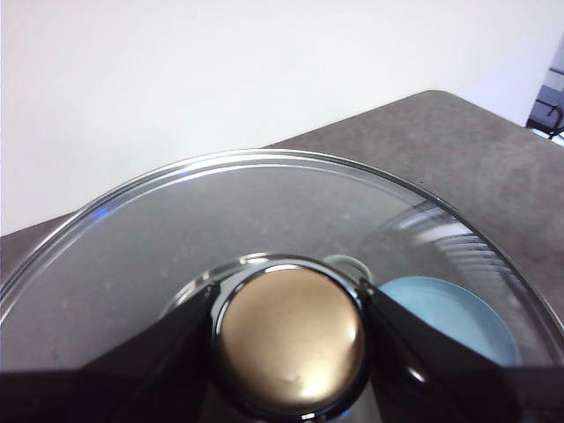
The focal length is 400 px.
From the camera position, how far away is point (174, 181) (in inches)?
8.29

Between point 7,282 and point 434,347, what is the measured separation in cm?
17.4

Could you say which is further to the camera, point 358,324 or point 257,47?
point 257,47

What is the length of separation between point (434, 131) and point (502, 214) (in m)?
0.301

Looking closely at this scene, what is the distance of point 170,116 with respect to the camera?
0.740 metres

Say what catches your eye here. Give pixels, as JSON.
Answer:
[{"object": "glass lid", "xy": [177, 239]}]

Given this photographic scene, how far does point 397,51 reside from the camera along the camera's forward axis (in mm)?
972

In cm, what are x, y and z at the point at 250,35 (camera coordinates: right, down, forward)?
(-6.9, -32.3, 73.5)

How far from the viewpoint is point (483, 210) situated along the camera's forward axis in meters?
0.740

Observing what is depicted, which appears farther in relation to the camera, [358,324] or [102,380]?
[358,324]

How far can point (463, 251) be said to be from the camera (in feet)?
0.670

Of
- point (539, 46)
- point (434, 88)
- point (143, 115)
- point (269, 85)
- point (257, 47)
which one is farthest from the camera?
point (539, 46)

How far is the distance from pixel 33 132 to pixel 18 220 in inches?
6.61

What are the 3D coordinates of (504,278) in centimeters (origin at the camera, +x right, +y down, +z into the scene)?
(10.2, 3.1, 19.1)

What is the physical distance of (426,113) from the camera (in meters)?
1.026

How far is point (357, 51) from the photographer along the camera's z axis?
0.898 m

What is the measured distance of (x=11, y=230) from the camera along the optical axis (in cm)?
69.4

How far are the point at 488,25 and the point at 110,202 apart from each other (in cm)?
122.7
